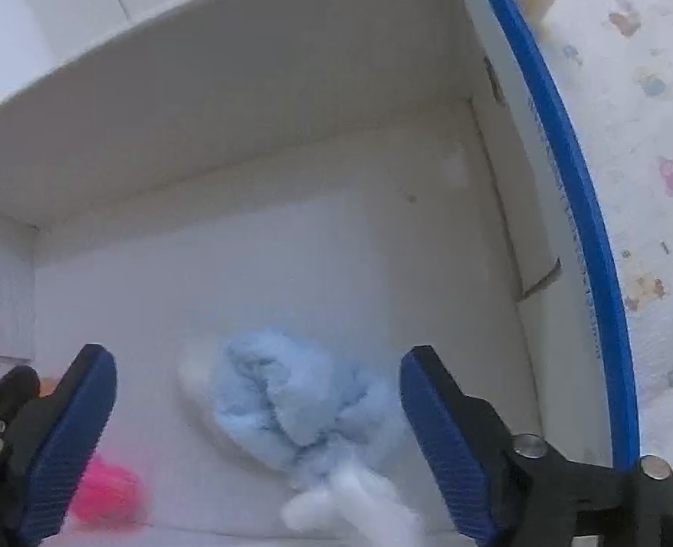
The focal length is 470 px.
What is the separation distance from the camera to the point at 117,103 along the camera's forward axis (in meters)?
0.198

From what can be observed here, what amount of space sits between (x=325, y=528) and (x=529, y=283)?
14.6 centimetres

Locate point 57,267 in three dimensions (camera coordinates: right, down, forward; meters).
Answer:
(-0.202, -0.001, 0.302)

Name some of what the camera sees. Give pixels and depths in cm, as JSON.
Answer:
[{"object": "blue plush", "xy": [303, 408], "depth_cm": 18.3}, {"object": "pink toy", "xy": [108, 492], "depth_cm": 22.1}]

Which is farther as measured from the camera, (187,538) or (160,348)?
(160,348)

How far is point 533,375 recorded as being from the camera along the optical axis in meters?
0.204

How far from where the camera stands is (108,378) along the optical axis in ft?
0.331

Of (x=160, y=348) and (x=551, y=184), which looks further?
(x=160, y=348)

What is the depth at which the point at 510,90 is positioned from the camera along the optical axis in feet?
0.425

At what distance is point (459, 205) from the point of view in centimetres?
23.0

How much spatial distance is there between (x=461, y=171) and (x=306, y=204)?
85mm

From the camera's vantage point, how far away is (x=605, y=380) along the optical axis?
0.316 feet

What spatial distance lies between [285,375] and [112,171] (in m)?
0.170

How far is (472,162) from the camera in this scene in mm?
231

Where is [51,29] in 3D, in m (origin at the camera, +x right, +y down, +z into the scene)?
(-0.265, -0.232, 0.344)

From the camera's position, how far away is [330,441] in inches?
7.53

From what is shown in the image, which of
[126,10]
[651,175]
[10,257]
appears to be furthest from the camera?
[126,10]

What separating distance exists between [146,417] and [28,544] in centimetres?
21.4
